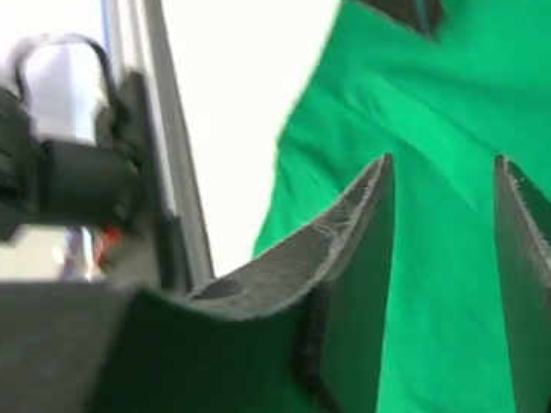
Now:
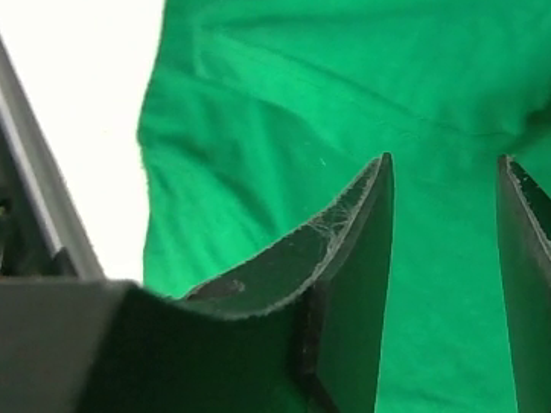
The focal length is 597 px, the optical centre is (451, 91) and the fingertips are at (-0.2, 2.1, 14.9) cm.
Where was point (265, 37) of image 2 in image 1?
[418, 88]
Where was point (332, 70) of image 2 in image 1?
[473, 132]
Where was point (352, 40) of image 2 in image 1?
[496, 111]
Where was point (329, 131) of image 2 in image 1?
[462, 186]
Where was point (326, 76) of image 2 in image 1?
[466, 136]
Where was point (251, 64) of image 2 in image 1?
[400, 107]
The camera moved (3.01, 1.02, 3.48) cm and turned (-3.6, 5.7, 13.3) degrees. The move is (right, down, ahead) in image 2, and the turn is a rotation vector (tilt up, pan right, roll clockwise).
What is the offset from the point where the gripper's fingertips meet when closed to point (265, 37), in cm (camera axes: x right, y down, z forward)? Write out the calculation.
Same point in image 1: (418, 88)
Lens distortion: small
Corrected for the turn = (418, 88) rotated by (3.6, -5.7, -13.3) degrees = (354, 65)
Parallax in x = 354 - 265 = 89 px
Pixels from centre = 354 - 451 = -97 px
Depth = (focal length * move right - pixels from centre * move ahead) / parallax = (597 * 3.01 - (-97) * 3.48) / 89 = (1796.97 - (-337.56)) / 89 = 2134.53 / 89 = 24.0 cm
Right of the camera = (x - centre x) * depth / focal length = (265 - 451) * 24.0 / 597 = -7.5 cm
Down from the camera = (y - centre y) * depth / focal length = (37 - 91) * 24.0 / 597 = -2.2 cm
Offset = (right, down, depth) - fingertips = (-7.5, -2.2, 24.0) - (-0.2, 2.1, 14.9) = (-7.3, -4.3, 9.1) cm
Between the fingers? no
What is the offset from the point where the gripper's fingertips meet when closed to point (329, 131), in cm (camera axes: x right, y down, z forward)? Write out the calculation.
Same point in image 1: (462, 186)
Lens distortion: small
Corrected for the turn = (462, 186) rotated by (3.6, -5.7, -13.3) degrees = (420, 150)
Parallax in x = 420 - 329 = 91 px
Pixels from centre = 420 - 451 = -31 px
Depth = (focal length * move right - pixels from centre * move ahead) / parallax = (597 * 3.01 - (-31) * 3.48) / 91 = (1796.97 - (-107.88)) / 91 = 1904.85 / 91 = 20.9 cm
Right of the camera = (x - centre x) * depth / focal length = (329 - 451) * 20.9 / 597 = -4.3 cm
Down from the camera = (y - centre y) * depth / focal length = (131 - 91) * 20.9 / 597 = 1.4 cm
Offset = (right, down, depth) - fingertips = (-4.3, 1.4, 20.9) - (-0.2, 2.1, 14.9) = (-4.1, -0.7, 6.0) cm
Between the fingers? no
